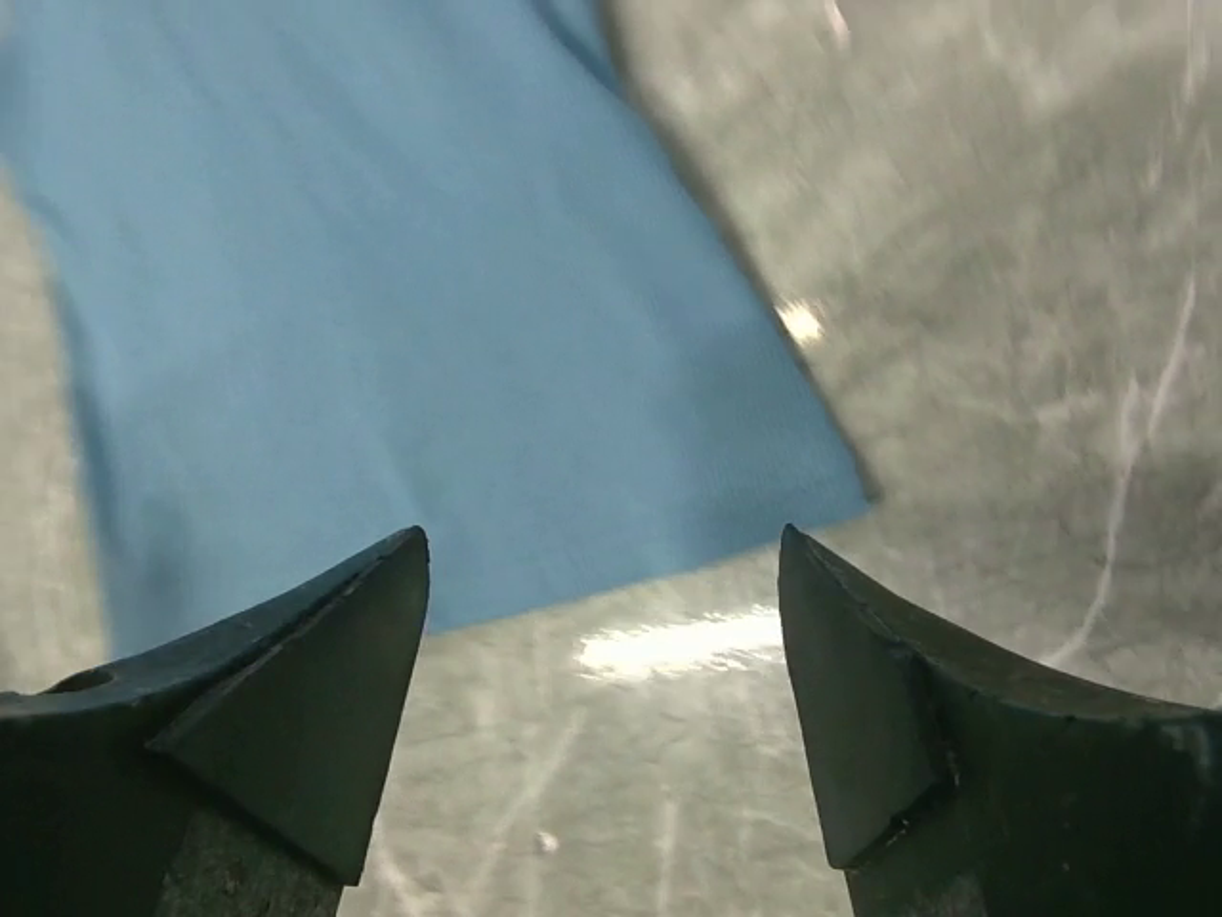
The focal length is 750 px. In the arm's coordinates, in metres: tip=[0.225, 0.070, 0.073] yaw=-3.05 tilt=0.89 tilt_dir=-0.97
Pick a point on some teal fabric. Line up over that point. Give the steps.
Teal fabric: pixel (392, 277)
Where the gripper would land: (737, 494)
Error right in the image ≈ -0.129 m
Error up in the image ≈ 0.065 m
Image right, in the arm's axes = (cos(yaw), sin(yaw)) = (cos(-3.05), sin(-3.05)) = (-0.996, -0.091)
Image up, in the arm's axes = (-sin(yaw), cos(yaw)) = (0.091, -0.996)
Move = error right × image right + error up × image up = -0.129 × (-0.996, -0.091) + 0.065 × (0.091, -0.996) = (0.134, -0.053) m
Goal = tip + move = (0.225, 0.070) + (0.134, -0.053) = (0.359, 0.017) m
Length of the move = √(0.134² + (-0.053)²) = 0.144 m
Lined up before moving (within 0.02 m)? 0.144 ≥ 0.02, so no
